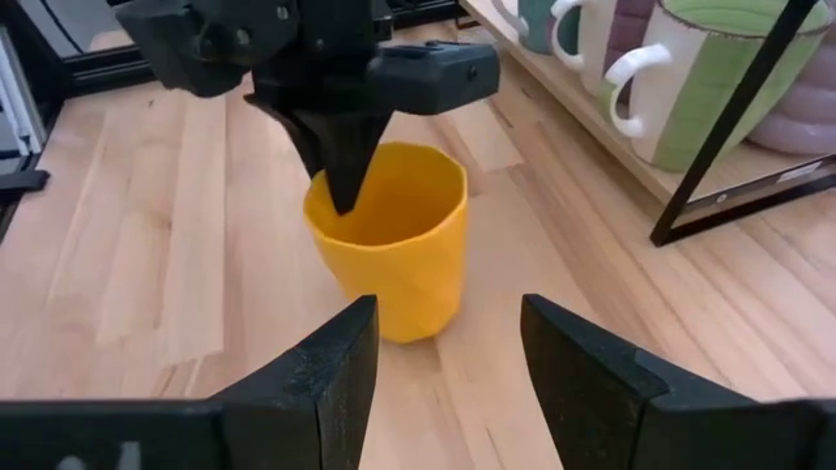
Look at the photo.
Between the green mug at (686, 69) and the yellow mug at (410, 266), the end-of-arm tool is nearest to the yellow mug.
